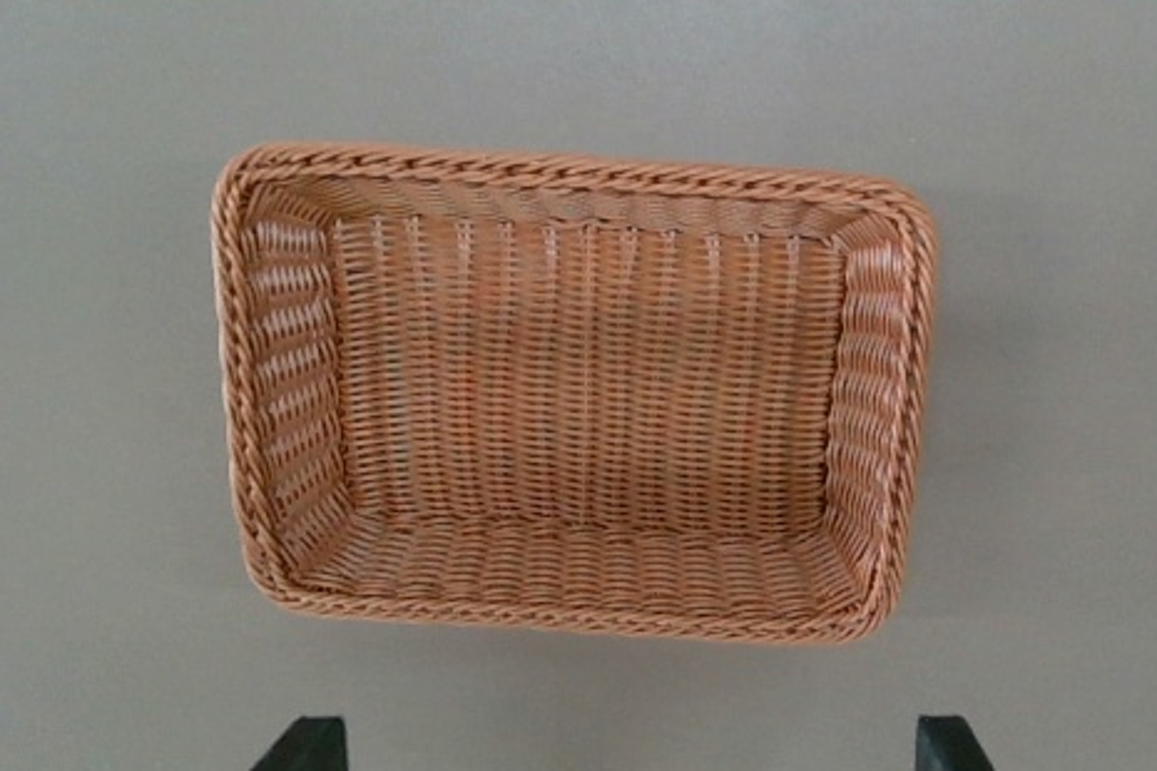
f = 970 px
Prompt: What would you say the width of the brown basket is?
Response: Around 9.4 inches across.

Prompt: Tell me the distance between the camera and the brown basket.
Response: It's roughly 20.8 inches from the lens.

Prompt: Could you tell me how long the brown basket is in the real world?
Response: Around 13.4 inches, longest side.

